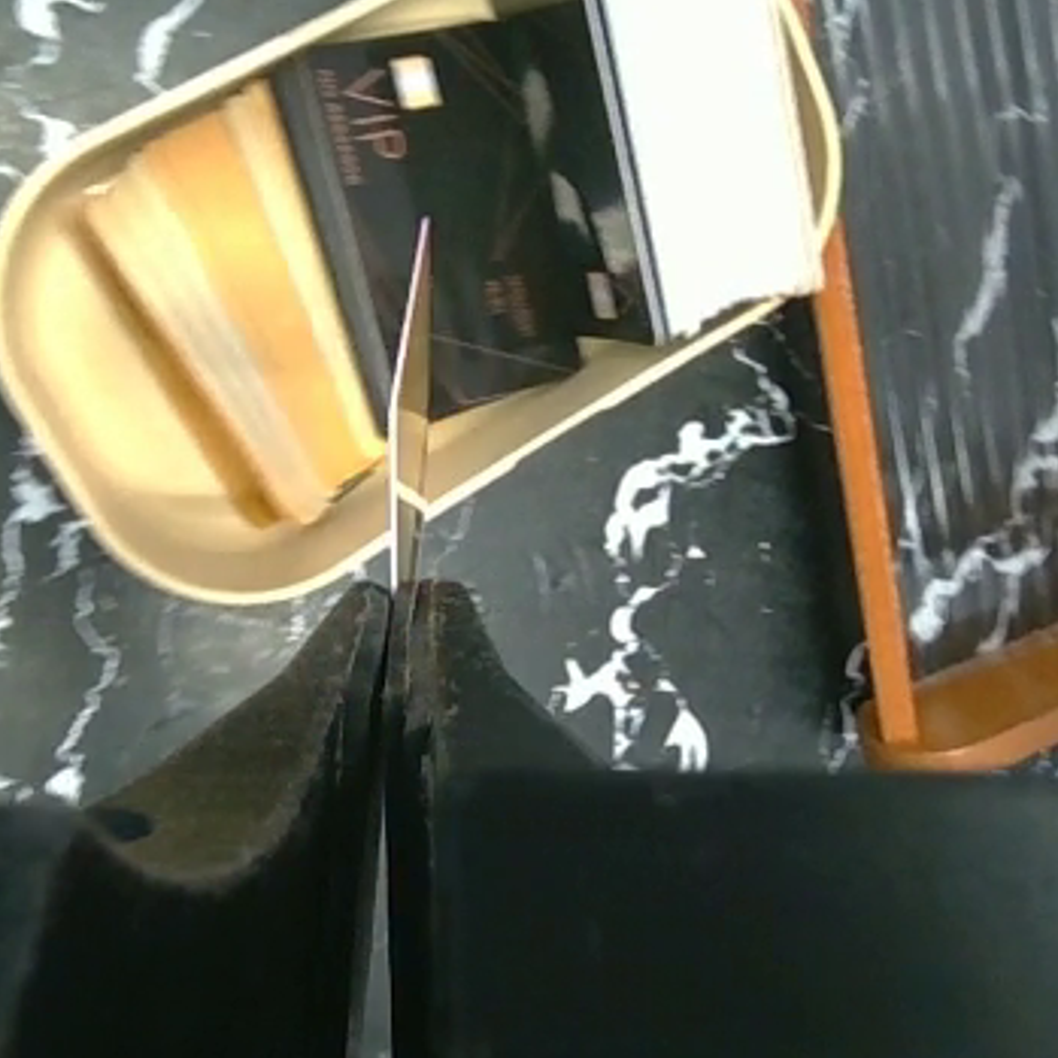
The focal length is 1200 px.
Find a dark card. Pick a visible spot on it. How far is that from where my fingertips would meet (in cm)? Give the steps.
Where the fingertips would meet: at (394, 600), depth ~ 14.9 cm
Dark card: at (407, 122), depth ~ 26.6 cm
Ahead = object depth - fingertip depth = 26.6 - 14.9 = 11.7 cm
Right of the fingertips ~ -0.4 cm
Down from the fingertips ~ -9.3 cm
Total distance = sqrt(ahead**2 + right**2 + down**2) = sqrt(11.7**2 + (-0.4)**2 + (-9.3)**2) = 15.0 cm
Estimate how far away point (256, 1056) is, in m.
0.06
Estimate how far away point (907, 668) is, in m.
0.36
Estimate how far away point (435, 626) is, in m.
0.12
